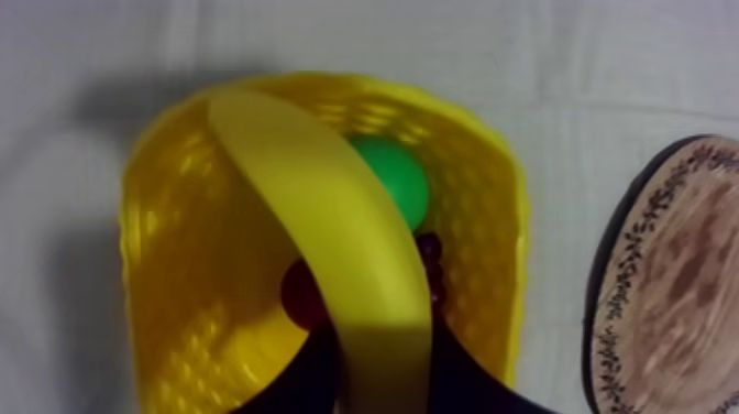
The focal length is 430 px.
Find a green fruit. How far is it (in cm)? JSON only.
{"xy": [396, 176], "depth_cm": 23.0}
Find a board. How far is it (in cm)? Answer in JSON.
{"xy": [671, 287], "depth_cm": 30.3}
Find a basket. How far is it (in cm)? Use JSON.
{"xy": [165, 220], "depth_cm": 19.0}
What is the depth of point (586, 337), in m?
0.310
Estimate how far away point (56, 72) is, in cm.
26.4
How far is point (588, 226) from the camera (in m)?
0.301
